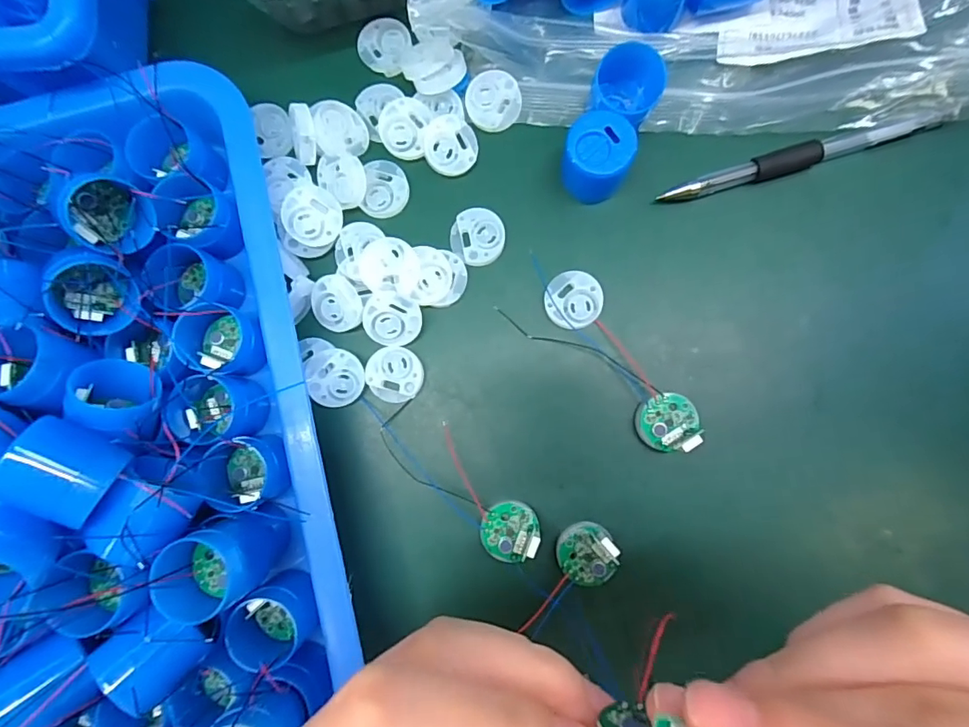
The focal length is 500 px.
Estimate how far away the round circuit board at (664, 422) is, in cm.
22.3
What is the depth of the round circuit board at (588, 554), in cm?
22.0
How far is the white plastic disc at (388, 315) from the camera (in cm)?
22.9
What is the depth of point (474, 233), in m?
0.235
